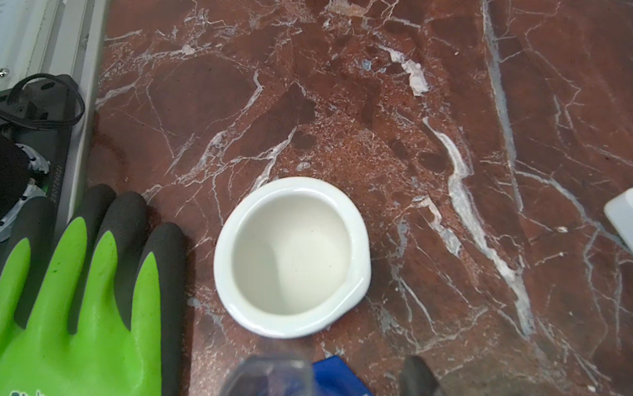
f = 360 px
<question>Work out how far the spot at (499, 335) is from the camera's viewpoint.
A) 331 millimetres B) 175 millimetres</question>
<answer>B)</answer>
<question>depth from camera for the spot at (624, 356)
A) 163 millimetres B) 635 millimetres C) 1253 millimetres D) 322 millimetres</question>
<answer>A)</answer>
<question>How far into the scene is the spot at (449, 44), counting from the camera?
A) 129 millimetres B) 258 millimetres</question>
<answer>B)</answer>
<question>Please report the distance between the lens and the spot at (67, 97).
A) 1079 millimetres B) 278 millimetres C) 547 millimetres</question>
<answer>B)</answer>
<question>From this vantage point, how far off is the spot at (98, 18)?
A) 519 millimetres B) 335 millimetres</question>
<answer>B)</answer>
<question>How far does the spot at (67, 97) sit from the spot at (449, 44)?
A) 289 millimetres B) 149 millimetres C) 561 millimetres</question>
<answer>A)</answer>
